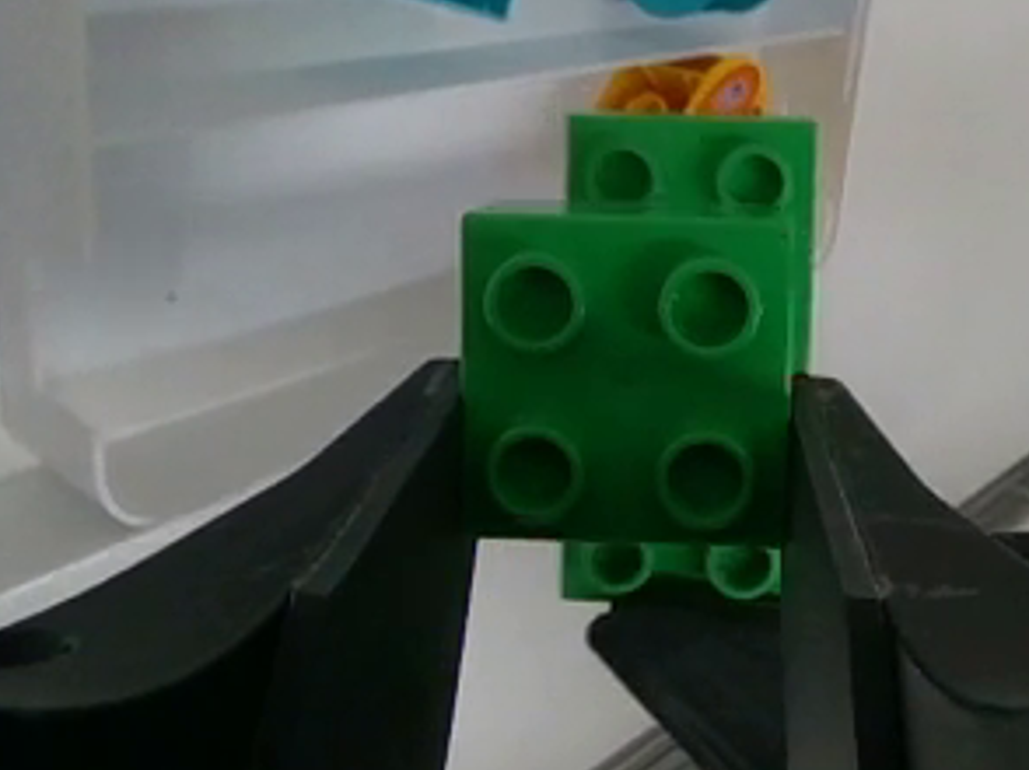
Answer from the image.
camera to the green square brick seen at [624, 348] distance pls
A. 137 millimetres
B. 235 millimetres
A
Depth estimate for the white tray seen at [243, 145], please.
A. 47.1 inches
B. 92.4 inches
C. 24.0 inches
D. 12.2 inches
D
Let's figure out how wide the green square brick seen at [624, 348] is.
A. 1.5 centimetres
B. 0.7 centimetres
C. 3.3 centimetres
C
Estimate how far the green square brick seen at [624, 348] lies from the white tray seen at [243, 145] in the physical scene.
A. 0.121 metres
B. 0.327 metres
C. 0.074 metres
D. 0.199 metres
D
